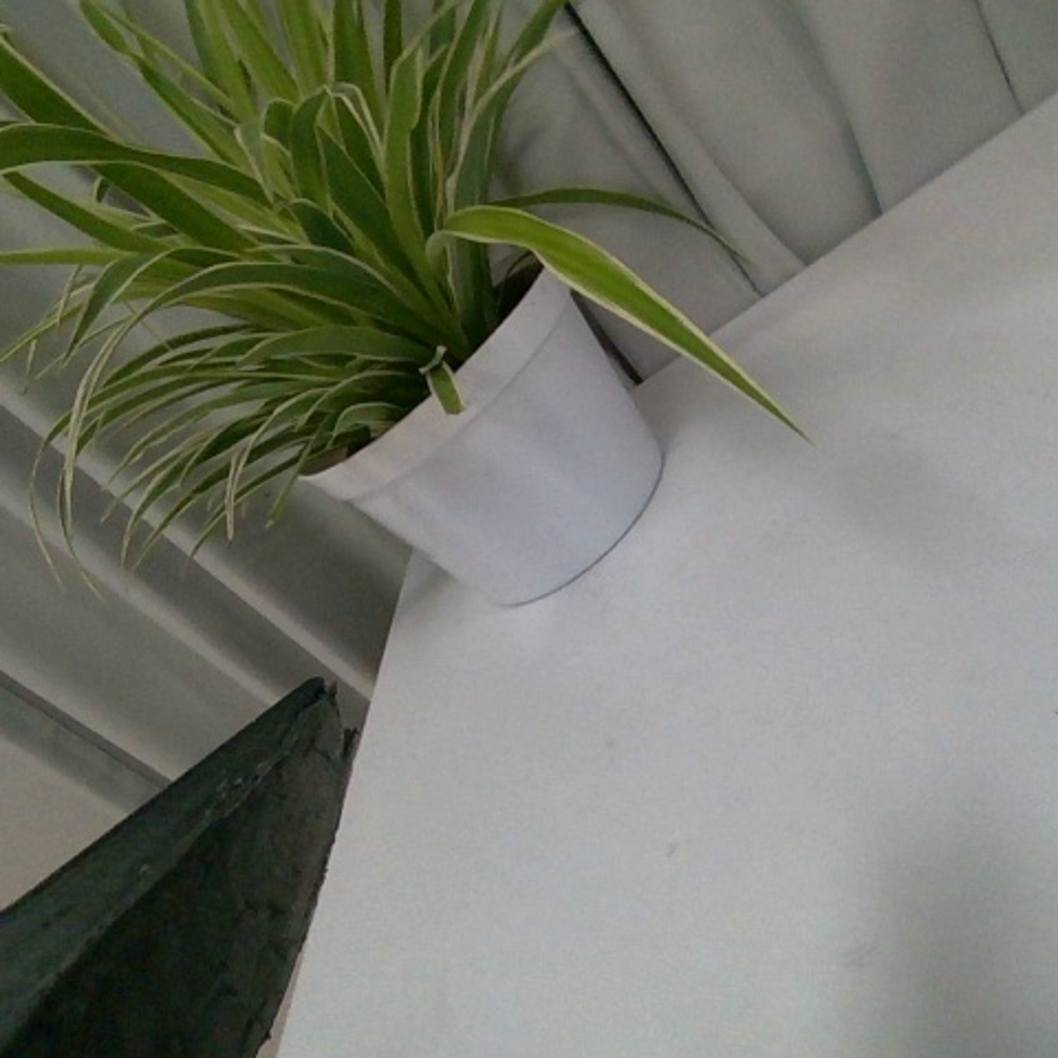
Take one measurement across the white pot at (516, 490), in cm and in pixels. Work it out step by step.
True size ≈ 13.6 cm
Edges: (419, 548), (616, 377)
Size in pixels = sqrt((616 - 419)^2 + (548 - 377)^2) = 261 px
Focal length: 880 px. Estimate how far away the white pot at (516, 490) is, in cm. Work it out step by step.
Depth = focal length * true size / size in pixels = 880 * 13.6 / 261 = 45.9 cm
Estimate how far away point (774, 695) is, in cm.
32.5
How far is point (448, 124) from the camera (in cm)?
36.0
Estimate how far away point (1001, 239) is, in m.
0.439
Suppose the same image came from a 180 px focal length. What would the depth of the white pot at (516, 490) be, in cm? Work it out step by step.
Depth = focal length * true size / size in pixels = 180 * 13.6 / 261 = 9.4 cm
